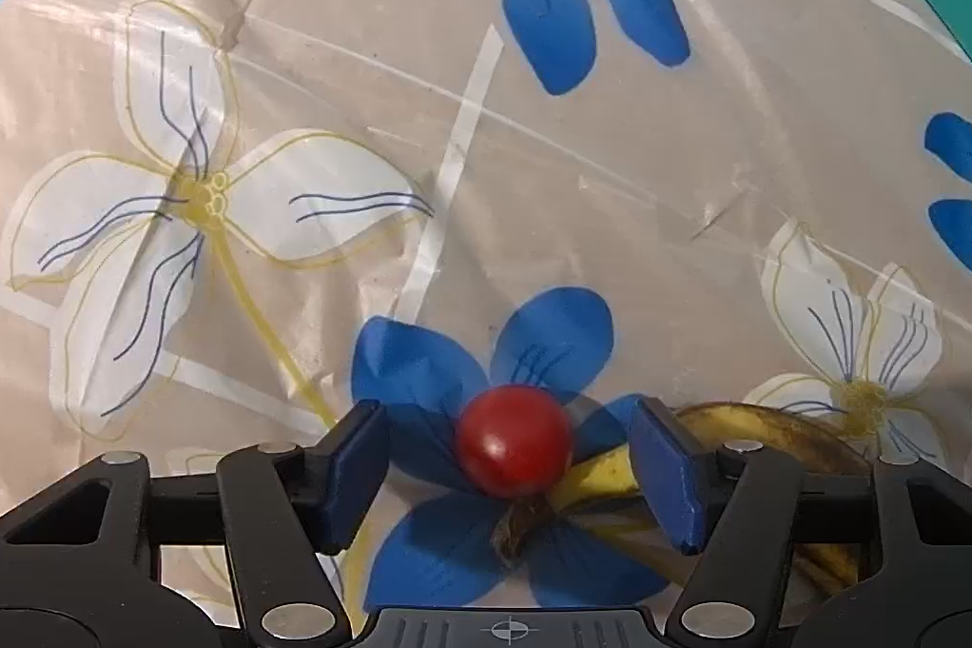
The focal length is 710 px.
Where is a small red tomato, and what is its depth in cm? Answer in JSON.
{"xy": [513, 441], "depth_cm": 15.4}
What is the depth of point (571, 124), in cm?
19.6
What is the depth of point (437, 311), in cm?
17.8
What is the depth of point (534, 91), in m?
0.196
